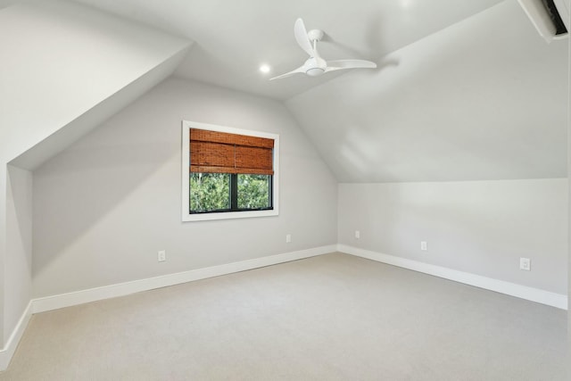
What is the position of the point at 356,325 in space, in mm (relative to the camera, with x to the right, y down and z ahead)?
(609, 1157, 2467)

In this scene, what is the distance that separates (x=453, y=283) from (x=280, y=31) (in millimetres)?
3498

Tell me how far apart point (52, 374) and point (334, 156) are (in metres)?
4.20

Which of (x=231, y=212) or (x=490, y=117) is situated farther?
(x=231, y=212)

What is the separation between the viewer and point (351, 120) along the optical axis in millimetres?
4070

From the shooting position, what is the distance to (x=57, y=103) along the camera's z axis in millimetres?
2027

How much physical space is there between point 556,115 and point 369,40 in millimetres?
1757

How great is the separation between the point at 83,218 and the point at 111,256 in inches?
19.7

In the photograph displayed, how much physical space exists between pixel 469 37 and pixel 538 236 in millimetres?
2204

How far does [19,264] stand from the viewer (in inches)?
89.4

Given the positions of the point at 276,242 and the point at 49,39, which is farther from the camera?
the point at 276,242

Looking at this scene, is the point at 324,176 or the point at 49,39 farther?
the point at 324,176

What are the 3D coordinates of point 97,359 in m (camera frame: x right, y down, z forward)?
(-1.29, 1.16, 1.98)

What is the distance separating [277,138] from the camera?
177 inches

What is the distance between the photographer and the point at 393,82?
3189 mm

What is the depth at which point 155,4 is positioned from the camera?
2.19 m

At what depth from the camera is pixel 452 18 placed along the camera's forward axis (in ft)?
7.63

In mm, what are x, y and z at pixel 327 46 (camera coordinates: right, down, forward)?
(415, -1407, 2814)

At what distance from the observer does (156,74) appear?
283 centimetres

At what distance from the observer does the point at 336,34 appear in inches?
102

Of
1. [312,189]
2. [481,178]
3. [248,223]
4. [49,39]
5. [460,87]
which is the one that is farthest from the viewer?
[312,189]

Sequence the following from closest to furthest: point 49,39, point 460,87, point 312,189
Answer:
point 49,39 → point 460,87 → point 312,189

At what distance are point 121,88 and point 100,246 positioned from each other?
172 centimetres
